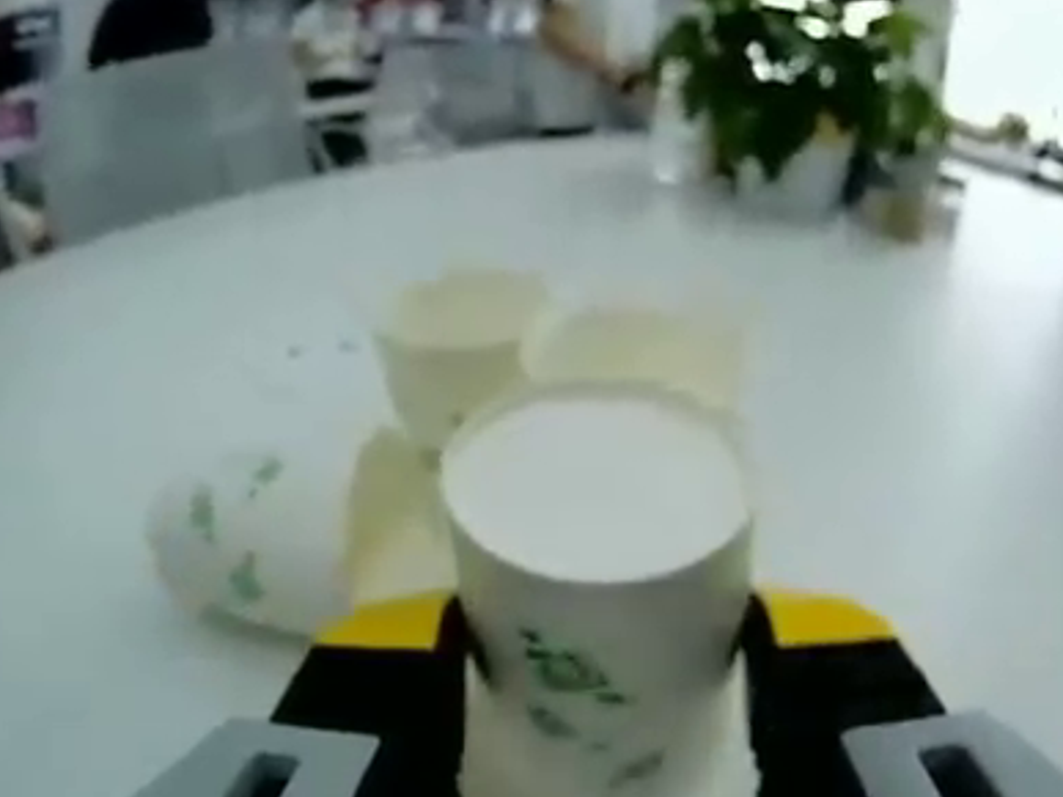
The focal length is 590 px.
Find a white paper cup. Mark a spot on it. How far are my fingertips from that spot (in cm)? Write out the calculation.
Where the fingertips would meet: at (577, 572), depth ≈ 12.4 cm
White paper cup: at (454, 331), depth ≈ 20.3 cm
Forward = object depth - fingertip depth = 20.3 - 12.4 = 7.9 cm
Right of the fingertips ≈ -4.5 cm
Down from the fingertips ≈ -5.6 cm
Distance = sqrt(forward^2 + right^2 + down^2) = sqrt(7.9^2 + (-4.5)^2 + (-5.6)^2) = 10.7 cm
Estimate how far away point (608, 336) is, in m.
0.198
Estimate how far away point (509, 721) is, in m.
0.097
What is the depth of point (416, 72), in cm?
227.1
